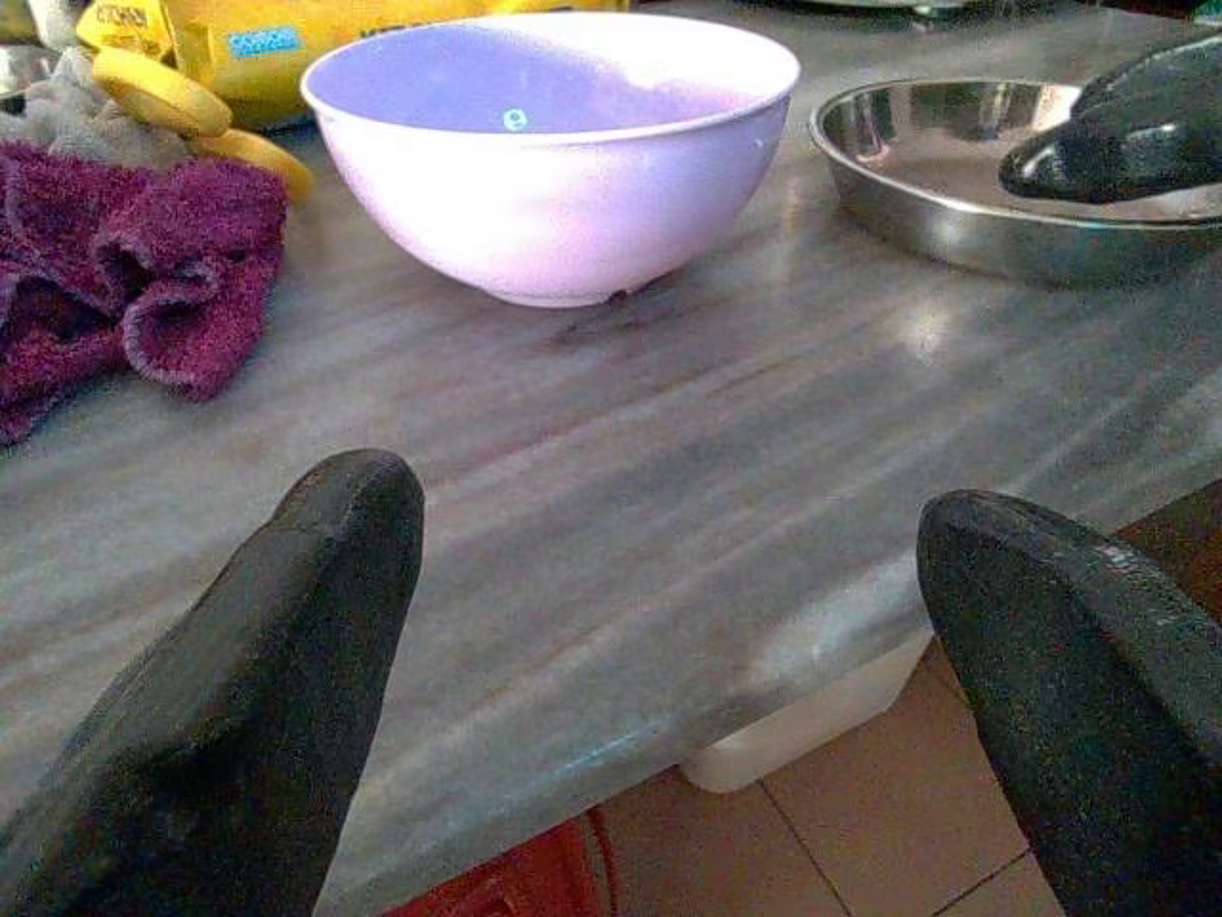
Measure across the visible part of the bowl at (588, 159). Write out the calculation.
Physical size ≈ 11.3 cm
Opposite edges: (339, 168), (774, 153)
Size in pixels = √((774 - 339)² + (168 - 153)²) = 435 px
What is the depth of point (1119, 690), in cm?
6.4
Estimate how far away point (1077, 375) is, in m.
0.202
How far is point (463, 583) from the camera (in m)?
0.153
